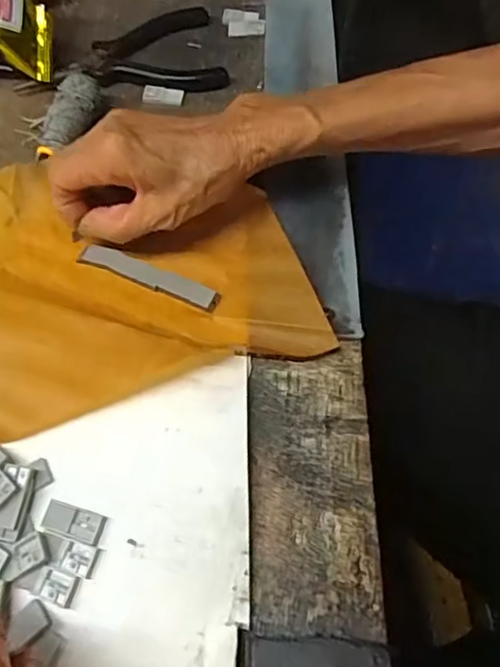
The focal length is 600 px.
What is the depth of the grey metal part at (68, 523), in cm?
27.1
